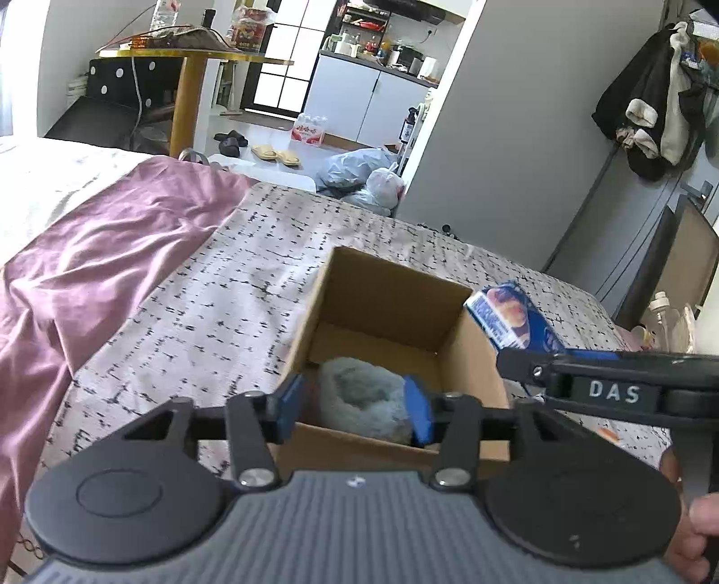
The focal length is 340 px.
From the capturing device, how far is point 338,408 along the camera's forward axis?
0.209 meters

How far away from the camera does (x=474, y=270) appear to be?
596 millimetres

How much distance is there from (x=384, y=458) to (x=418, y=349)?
0.210 meters

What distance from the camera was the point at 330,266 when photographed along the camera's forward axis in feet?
1.039

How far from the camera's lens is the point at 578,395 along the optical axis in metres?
0.107

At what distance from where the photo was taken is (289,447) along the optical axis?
178 millimetres

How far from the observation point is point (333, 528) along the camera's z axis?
0.046 m

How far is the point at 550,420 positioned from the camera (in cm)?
8.0

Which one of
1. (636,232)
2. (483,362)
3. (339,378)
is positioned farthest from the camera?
(636,232)

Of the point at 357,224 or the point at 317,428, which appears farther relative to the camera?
the point at 357,224

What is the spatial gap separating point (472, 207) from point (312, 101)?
1.640 metres

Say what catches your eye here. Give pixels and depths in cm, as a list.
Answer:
- purple sheet (90,269): 31.9 cm
- open cardboard box (387,287): 34.0 cm

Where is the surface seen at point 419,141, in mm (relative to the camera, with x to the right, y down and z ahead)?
(324, -797, 1522)

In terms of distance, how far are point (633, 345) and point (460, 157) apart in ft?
3.708

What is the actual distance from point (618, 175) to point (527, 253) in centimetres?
69.4

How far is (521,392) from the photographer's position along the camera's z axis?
378 millimetres

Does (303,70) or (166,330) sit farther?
(303,70)

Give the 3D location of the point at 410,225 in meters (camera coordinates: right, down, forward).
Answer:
(0.110, -0.147, 0.643)
